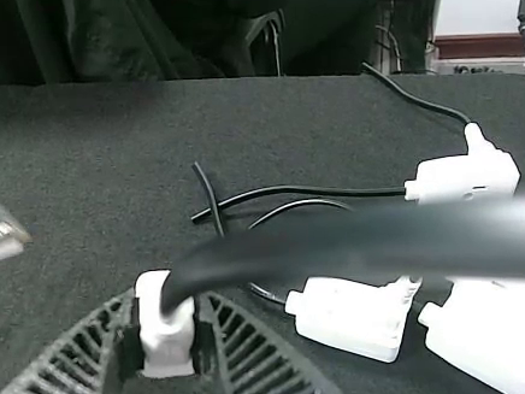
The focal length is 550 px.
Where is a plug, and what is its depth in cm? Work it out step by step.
Position in the image: (160, 331)
Opposite edges: (139, 326), (194, 321)
Size in pixels = sqrt((194 - 139)**2 + (326 - 321)**2) = 55 px
Actual size ~ 1.2 cm
Depth = focal length * actual size / size in pixels = 550 * 1.2 / 55 = 12.0 cm
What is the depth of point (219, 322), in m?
0.12
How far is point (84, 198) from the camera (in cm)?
36.7
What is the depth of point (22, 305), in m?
0.32
